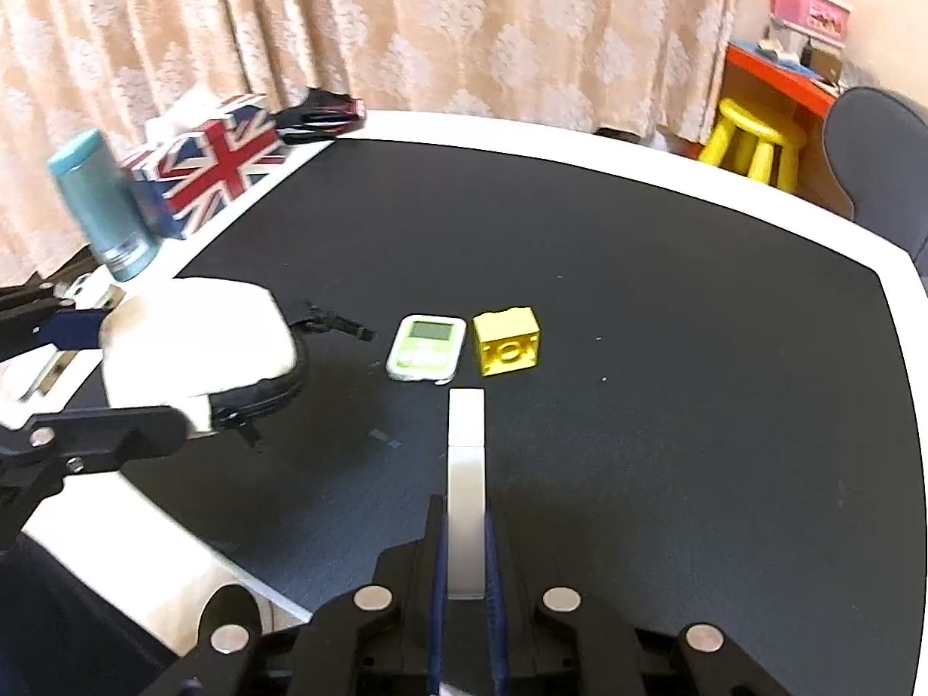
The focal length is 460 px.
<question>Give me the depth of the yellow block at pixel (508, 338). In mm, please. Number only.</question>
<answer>257</answer>
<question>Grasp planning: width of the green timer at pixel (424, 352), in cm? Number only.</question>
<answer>4.2</answer>
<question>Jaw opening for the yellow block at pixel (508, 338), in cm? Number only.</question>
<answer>3.6</answer>
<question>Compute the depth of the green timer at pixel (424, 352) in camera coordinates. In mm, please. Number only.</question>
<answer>278</answer>
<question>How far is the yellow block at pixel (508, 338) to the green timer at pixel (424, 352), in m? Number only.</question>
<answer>0.053</answer>
